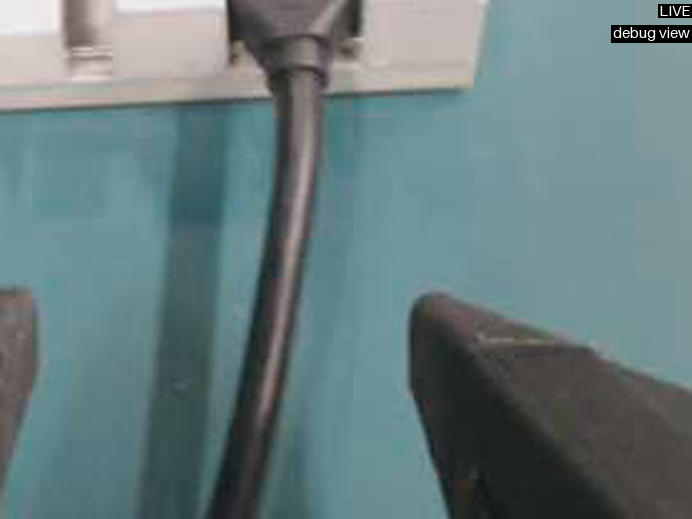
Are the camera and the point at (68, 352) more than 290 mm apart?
No

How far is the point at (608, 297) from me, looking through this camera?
The point at (608, 297) is at a depth of 198 mm.

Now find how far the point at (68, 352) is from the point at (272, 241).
The segment joining the point at (272, 241) and the point at (68, 352) has a length of 31 mm.

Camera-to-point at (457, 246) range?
The camera sees the point at (457, 246) at a depth of 201 mm.

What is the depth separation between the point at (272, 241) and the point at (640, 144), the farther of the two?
Along the viewing axis, the point at (640, 144) lies beyond the point at (272, 241) by 29 mm.

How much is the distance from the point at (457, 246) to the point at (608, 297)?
The distance separating the point at (457, 246) and the point at (608, 297) is roughly 19 mm.

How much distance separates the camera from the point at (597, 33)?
The point at (597, 33) sits 216 mm from the camera.

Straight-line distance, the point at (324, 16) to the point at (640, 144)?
From the point at (324, 16) to the point at (640, 144) it is 46 mm.

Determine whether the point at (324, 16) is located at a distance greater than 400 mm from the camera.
No

